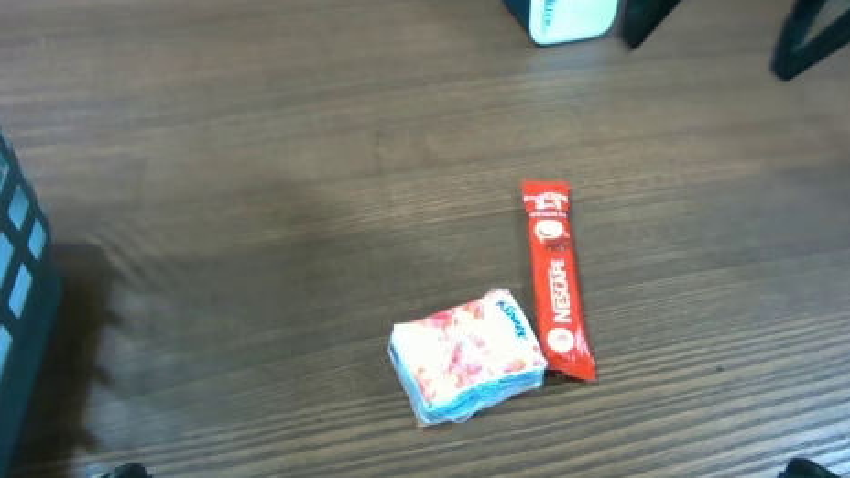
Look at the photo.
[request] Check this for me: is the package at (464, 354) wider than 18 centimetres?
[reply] no
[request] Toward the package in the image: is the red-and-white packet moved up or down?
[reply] down
